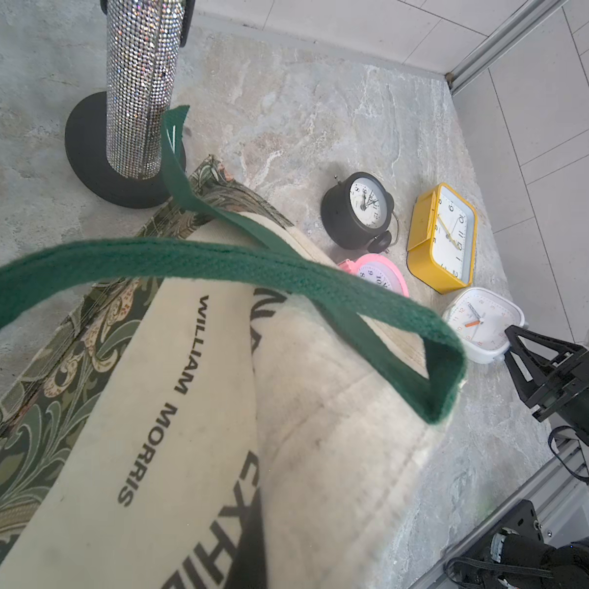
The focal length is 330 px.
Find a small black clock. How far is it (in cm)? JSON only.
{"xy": [355, 203], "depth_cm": 43.1}
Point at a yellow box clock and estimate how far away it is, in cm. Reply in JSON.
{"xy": [441, 248], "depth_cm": 49.1}
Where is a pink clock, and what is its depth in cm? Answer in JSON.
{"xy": [372, 266], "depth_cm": 43.3}
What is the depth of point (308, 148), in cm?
45.7
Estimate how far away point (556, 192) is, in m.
0.585
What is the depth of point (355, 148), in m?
0.501
